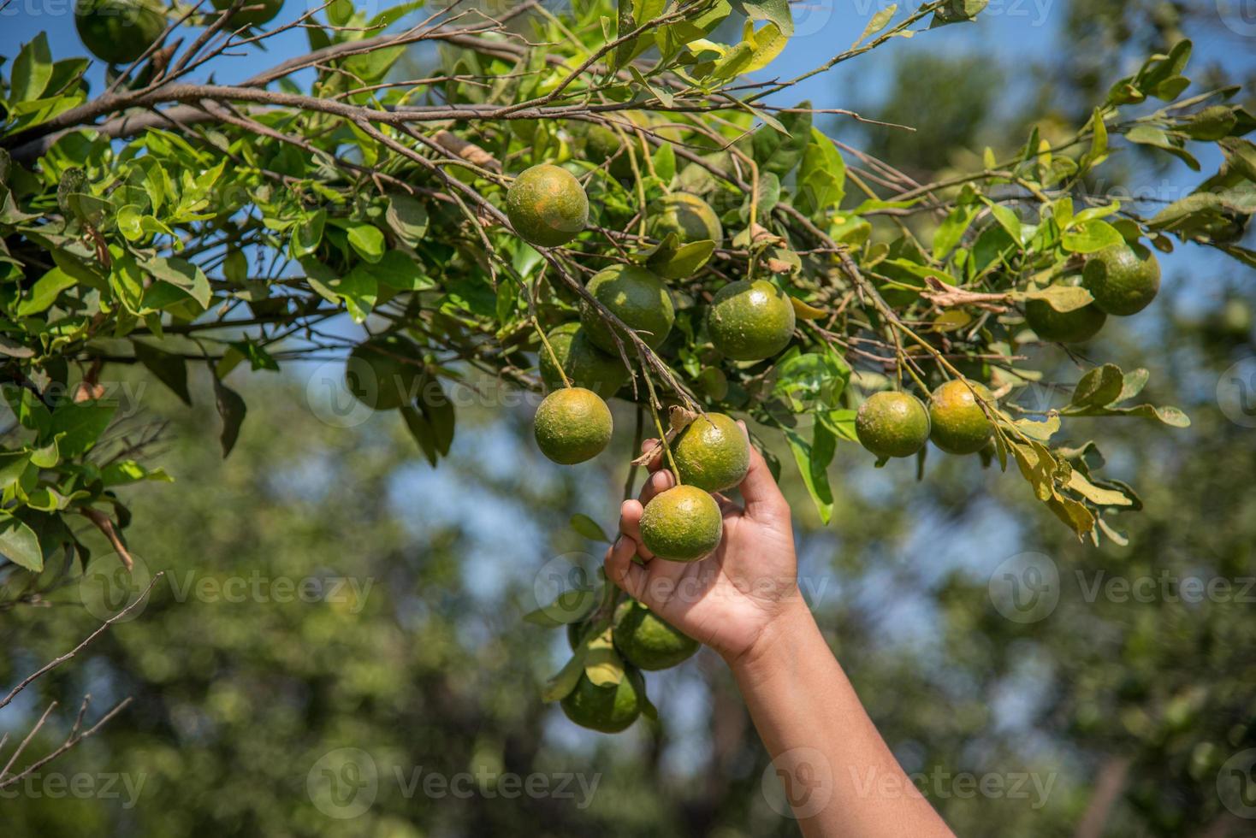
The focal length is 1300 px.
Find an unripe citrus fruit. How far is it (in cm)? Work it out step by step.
Location: (628, 306)
Endpoints: (580, 306), (671, 305)
Apparent size = √((671 − 580)² + (306 − 305)²) = 91 px
Physical size ≈ 5.3 cm
Distance from the camera = focal length × physical size ÷ apparent size = 1300 × 5.3 ÷ 91 = 75.7 cm
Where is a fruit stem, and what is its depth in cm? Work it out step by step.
Location: (660, 428)
Endpoints: (643, 369), (677, 485)
Apparent size = √((677 − 643)² + (485 − 369)²) = 121 px
Physical size ≈ 6.9 cm
Distance from the camera = focal length × physical size ÷ apparent size = 1300 × 6.9 ÷ 121 = 74.1 cm
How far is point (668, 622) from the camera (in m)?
0.920
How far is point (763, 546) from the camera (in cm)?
92.6
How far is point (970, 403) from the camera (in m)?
0.813
